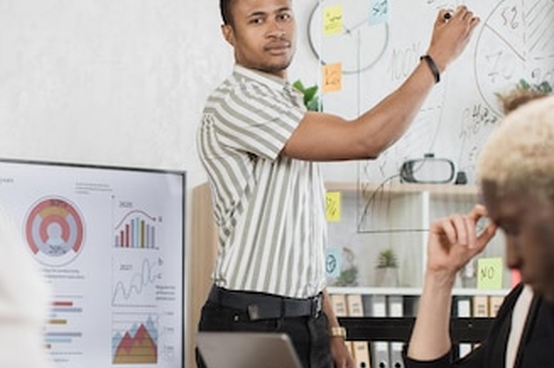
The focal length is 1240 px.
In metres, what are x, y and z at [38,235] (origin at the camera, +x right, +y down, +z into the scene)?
(-0.87, 0.19, 4.46)

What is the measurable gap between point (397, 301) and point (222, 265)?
4.11 ft

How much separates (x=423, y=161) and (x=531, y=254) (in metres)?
2.47

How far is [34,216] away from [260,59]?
4.03ft

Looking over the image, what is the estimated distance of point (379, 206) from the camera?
4247 mm

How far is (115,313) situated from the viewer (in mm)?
4595

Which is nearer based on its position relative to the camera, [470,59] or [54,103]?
[470,59]

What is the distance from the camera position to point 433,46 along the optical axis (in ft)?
12.0

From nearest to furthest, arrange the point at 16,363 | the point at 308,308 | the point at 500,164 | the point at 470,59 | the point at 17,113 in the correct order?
the point at 16,363 < the point at 500,164 < the point at 308,308 < the point at 470,59 < the point at 17,113

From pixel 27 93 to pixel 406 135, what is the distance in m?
1.72

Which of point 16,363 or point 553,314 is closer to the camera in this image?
point 16,363

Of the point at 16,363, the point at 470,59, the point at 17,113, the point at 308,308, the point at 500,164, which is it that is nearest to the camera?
the point at 16,363

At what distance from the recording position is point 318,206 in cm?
364

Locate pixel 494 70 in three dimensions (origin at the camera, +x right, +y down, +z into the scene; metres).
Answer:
(0.69, -0.36, 4.00)

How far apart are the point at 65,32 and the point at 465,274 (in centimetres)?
190

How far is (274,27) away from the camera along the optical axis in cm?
373

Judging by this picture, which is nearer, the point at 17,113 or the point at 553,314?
the point at 553,314

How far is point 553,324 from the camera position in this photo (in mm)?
2149

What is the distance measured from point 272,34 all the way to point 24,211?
50.5 inches

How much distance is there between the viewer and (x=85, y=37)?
5.14 m

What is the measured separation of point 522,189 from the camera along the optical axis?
1664 millimetres

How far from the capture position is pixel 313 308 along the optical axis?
347 cm

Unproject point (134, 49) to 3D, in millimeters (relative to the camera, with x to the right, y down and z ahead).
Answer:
(-596, -560, 5186)
